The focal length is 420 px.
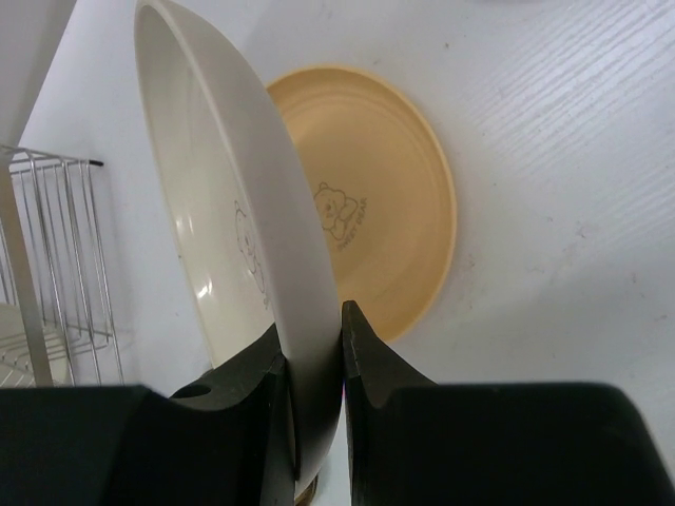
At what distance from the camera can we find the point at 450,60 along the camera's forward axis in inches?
9.81

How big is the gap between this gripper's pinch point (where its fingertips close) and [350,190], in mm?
153

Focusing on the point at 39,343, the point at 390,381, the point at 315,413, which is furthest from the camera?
the point at 39,343

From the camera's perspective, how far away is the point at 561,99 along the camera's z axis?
22.3 centimetres

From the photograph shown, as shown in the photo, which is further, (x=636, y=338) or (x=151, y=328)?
(x=151, y=328)

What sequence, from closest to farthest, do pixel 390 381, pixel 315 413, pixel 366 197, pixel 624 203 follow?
pixel 390 381
pixel 315 413
pixel 624 203
pixel 366 197

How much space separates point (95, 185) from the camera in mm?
472

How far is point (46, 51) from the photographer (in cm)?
47.7

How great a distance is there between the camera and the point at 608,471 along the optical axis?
0.03m

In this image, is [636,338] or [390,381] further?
[636,338]

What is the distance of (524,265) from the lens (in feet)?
0.81

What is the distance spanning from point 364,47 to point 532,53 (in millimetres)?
106

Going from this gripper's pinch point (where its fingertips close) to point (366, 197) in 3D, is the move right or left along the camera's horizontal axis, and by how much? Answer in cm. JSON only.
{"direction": "right", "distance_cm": 2.3}

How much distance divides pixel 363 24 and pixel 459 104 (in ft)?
0.28

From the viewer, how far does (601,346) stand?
233mm

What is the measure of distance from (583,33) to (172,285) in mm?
396

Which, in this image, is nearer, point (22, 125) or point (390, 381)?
point (390, 381)

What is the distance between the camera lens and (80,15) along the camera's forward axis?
43.4 cm

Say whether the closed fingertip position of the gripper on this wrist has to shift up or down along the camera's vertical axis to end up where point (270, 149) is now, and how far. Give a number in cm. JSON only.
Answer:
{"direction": "up", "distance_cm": 4.4}

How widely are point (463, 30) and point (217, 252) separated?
0.20 meters

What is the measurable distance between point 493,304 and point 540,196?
71 millimetres

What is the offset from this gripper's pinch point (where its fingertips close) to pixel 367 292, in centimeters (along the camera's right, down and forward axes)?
(2.5, 0.7, 14.6)

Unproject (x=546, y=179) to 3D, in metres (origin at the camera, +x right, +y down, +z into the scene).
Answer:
(0.117, -0.043, 0.233)

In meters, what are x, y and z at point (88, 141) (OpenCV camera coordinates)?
(-0.284, -0.129, 0.465)

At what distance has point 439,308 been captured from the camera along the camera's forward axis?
280 millimetres

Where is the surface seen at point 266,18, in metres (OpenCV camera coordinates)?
(-0.056, -0.180, 0.313)

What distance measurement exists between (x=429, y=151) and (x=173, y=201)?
15.9 centimetres
